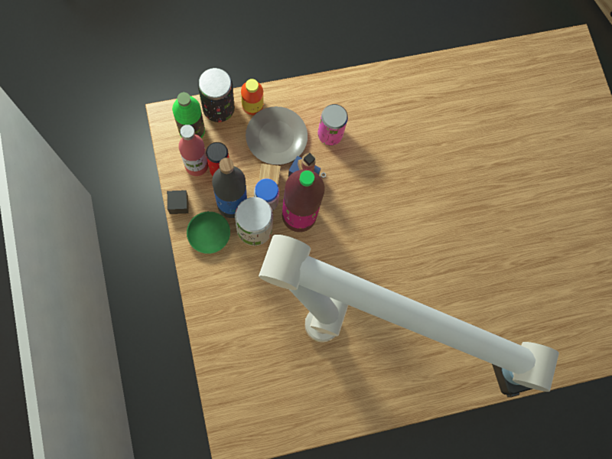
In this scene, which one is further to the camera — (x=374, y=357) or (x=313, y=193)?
(x=374, y=357)

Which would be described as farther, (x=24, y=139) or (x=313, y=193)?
(x=24, y=139)

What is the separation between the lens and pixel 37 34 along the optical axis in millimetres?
2545

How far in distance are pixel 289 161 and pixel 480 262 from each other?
1.799ft

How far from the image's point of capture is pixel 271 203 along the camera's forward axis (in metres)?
1.676

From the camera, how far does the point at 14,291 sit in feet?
4.676

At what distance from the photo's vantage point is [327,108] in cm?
170.1

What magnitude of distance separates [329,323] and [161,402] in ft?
3.345

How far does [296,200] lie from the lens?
1.513 m

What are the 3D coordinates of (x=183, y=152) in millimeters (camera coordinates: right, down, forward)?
(-287, -180, 1625)

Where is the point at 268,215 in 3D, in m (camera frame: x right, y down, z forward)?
(-0.087, -0.033, 1.603)

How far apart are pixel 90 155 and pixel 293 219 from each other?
3.637ft

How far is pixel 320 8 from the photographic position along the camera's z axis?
2.641m

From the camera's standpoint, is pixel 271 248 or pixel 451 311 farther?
pixel 451 311

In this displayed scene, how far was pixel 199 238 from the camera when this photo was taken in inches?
67.92

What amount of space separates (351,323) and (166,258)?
35.66 inches

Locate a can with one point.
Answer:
[332, 124]

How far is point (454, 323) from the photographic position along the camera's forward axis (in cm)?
117.4
